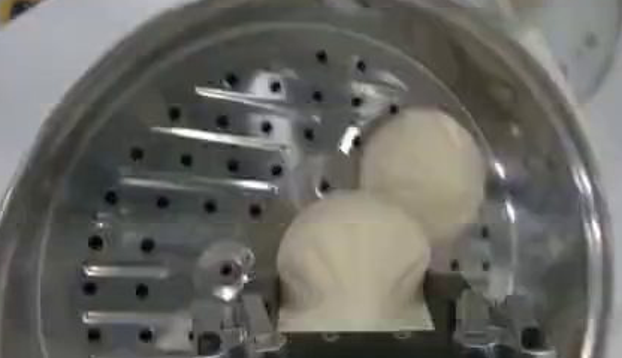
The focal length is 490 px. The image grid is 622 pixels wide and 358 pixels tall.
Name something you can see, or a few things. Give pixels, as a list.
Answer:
- baozi (350, 262)

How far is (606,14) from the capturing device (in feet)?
1.76

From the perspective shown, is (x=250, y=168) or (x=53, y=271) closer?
(x=53, y=271)

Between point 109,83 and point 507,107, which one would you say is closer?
point 109,83

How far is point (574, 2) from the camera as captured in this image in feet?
1.72

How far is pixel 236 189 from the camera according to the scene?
0.878ft

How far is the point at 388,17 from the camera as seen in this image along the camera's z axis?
0.854ft

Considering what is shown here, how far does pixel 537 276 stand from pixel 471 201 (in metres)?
0.08

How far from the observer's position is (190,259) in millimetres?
261

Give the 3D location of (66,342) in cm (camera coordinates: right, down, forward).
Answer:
(-11.8, 7.9, 24.1)

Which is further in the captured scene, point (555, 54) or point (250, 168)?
point (555, 54)

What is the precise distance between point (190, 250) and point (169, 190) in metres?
0.03

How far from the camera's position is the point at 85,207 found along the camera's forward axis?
24.2cm

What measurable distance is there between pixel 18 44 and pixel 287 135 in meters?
0.24

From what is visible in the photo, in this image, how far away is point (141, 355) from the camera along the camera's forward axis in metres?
0.26

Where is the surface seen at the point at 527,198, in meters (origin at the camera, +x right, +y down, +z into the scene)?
(0.134, 0.012, 0.297)

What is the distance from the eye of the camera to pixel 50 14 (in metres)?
0.37
